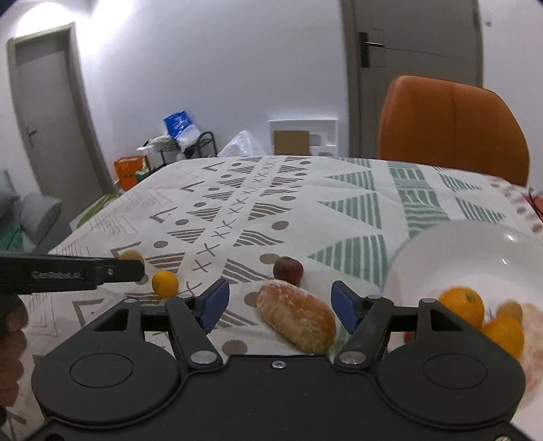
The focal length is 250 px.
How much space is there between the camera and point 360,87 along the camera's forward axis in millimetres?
1329

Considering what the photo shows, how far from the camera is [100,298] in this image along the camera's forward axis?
0.209 metres

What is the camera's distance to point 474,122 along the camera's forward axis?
498 millimetres

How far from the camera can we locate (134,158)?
205.5cm

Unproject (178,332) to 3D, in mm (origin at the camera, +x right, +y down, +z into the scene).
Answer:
(-30, 32, 66)

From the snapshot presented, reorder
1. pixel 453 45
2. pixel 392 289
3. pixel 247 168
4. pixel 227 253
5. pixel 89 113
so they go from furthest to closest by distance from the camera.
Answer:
pixel 89 113, pixel 453 45, pixel 247 168, pixel 227 253, pixel 392 289

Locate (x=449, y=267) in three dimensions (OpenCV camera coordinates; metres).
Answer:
(0.143, 0.037, 0.175)

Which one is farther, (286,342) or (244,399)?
(286,342)

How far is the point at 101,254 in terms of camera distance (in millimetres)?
264

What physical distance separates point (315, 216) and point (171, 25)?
80.88 inches

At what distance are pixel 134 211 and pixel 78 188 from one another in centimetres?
249.8

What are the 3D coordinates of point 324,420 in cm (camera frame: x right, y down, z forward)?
(0.9, 3.8, 3.7)

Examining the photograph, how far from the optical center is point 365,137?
149.3cm

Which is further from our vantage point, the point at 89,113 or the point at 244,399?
the point at 89,113

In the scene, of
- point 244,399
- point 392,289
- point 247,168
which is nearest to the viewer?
point 244,399

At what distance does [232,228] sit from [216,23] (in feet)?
5.815

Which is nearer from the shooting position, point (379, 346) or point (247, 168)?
point (379, 346)

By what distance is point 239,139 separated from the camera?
1585mm

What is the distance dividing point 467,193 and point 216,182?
386mm

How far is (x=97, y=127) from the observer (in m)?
2.002

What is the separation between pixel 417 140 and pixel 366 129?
102.8cm

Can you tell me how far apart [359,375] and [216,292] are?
7.7 cm

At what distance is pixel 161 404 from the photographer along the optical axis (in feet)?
0.124
